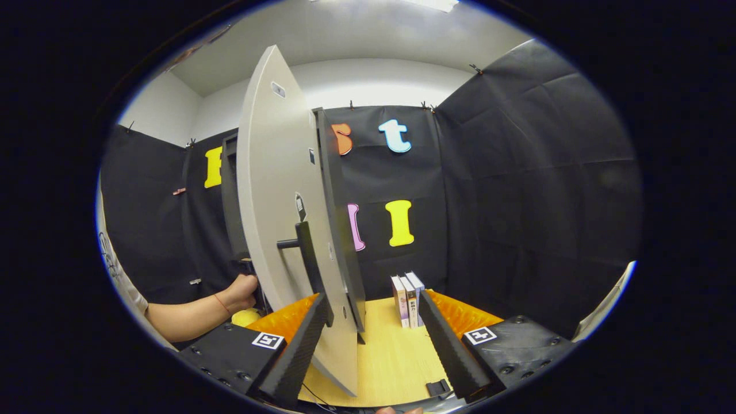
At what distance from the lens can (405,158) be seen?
1.08 m

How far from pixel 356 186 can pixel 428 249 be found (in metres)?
0.63

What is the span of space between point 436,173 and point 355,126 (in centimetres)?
61.8

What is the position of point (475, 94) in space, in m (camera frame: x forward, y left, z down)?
(0.613, -0.519, -0.649)

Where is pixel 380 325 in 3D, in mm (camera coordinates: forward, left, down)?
(661, -51, 565)

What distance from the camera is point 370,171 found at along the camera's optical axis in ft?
3.49

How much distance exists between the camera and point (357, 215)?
1.06m

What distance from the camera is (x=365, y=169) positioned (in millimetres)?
1063

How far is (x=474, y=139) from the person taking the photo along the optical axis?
0.76 metres

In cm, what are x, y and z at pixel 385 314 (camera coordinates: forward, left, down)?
(74.8, -8.0, 55.2)

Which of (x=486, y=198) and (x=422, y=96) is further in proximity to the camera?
(x=422, y=96)

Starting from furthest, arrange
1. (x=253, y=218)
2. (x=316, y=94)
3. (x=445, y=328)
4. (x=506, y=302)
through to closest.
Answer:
(x=316, y=94), (x=506, y=302), (x=253, y=218), (x=445, y=328)

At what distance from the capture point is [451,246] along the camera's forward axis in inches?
43.10

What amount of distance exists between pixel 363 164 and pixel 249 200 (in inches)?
38.47

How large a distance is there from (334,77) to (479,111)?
1.08 meters

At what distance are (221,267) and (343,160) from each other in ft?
3.51

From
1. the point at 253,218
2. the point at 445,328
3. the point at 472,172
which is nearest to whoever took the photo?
the point at 445,328

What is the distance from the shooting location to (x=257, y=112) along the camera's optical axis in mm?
138

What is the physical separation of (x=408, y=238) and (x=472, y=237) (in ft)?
1.27

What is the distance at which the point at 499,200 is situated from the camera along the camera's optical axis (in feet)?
2.20

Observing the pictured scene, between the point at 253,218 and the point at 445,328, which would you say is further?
the point at 253,218

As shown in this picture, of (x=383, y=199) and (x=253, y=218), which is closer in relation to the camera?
(x=253, y=218)

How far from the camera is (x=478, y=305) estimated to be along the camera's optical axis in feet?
2.64
